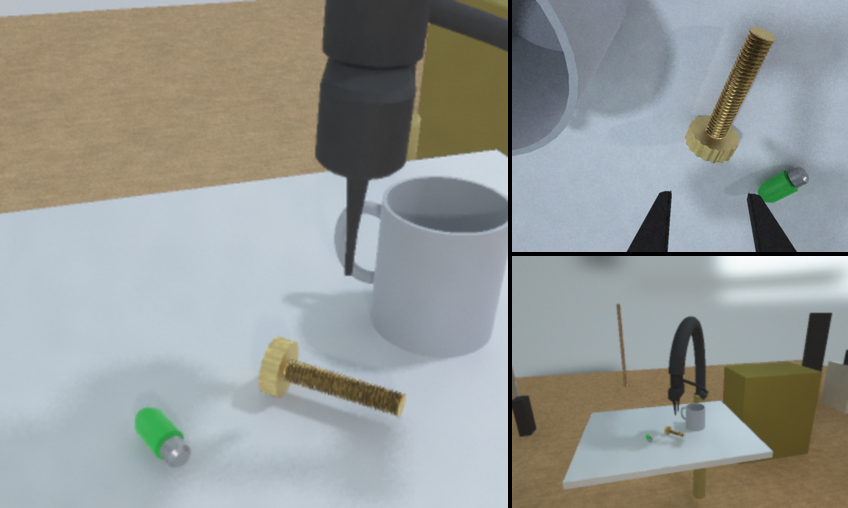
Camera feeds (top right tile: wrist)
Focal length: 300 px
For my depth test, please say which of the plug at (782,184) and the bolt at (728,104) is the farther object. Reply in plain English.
Of the plug at (782,184) and the bolt at (728,104), the one with the larger depth is the plug.

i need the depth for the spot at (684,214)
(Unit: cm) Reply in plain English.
The distance between the lens and the spot at (684,214) is 31.5 centimetres.

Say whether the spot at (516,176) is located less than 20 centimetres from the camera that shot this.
no

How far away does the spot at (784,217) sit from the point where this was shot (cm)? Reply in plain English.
The z-distance from the camera to the spot at (784,217) is 31.1 centimetres.

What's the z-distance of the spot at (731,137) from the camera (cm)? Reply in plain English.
Seen from the camera, the spot at (731,137) lies at a depth of 21.8 centimetres.

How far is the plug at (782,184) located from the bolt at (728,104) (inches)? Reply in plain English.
Between the plug at (782,184) and the bolt at (728,104), the distance is 4.2 inches.

